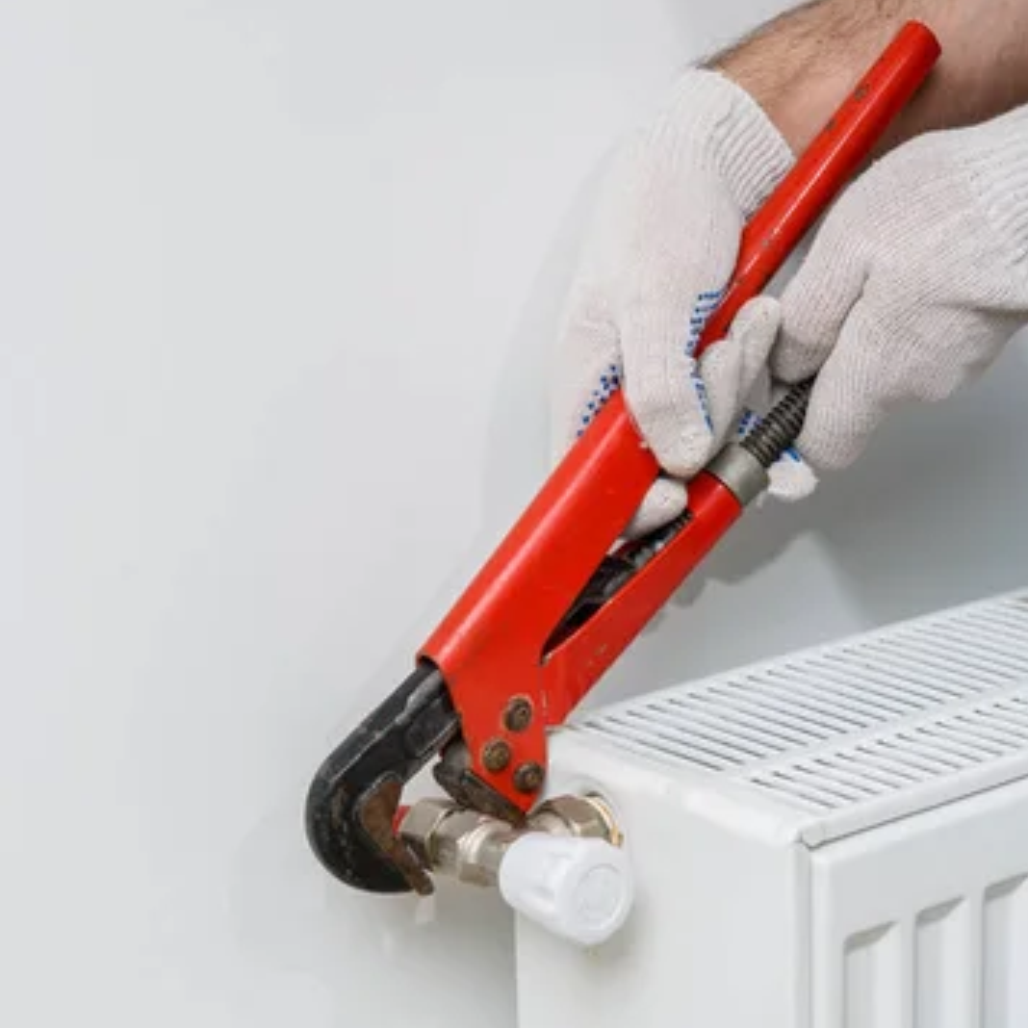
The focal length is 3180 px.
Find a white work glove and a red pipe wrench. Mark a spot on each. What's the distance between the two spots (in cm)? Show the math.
White work glove: at (668, 284), depth ≈ 120.7 cm
Red pipe wrench: at (567, 567), depth ≈ 120.4 cm
Difference in the image plane ≈ 11.4 cm
Depth difference = 120.7 - 120.4 = 0.3 cm
Total distance = √(difference in the image plane² + depth difference²) = √(11.4² + 0.3²) = 11.4 cm
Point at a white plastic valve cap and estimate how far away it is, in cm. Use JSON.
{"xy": [567, 885], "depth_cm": 117.1}
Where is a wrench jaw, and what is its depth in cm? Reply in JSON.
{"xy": [379, 786], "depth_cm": 119.6}
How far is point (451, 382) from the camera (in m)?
1.29
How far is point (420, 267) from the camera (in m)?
1.27
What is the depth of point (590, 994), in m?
1.26
